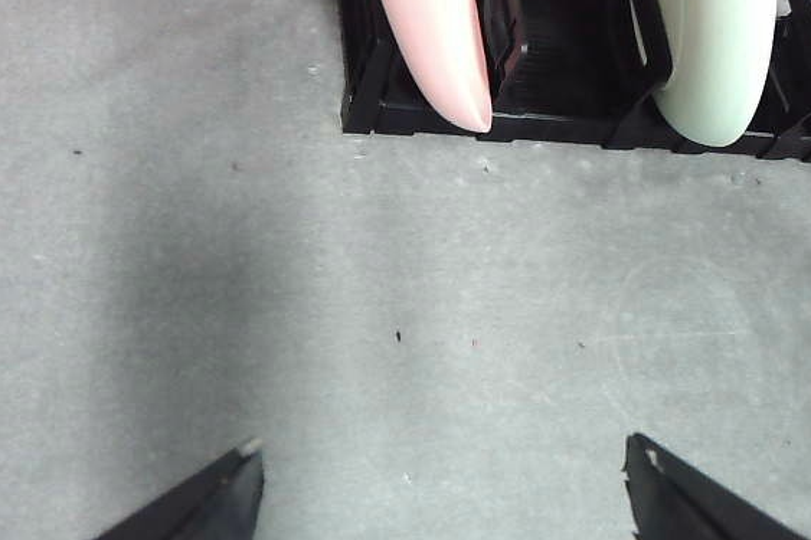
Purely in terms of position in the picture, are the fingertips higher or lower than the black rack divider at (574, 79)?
lower

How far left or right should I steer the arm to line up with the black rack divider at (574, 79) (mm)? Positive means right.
81

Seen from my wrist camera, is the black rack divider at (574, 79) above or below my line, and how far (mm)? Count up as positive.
56

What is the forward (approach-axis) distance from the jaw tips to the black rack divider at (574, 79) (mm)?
340

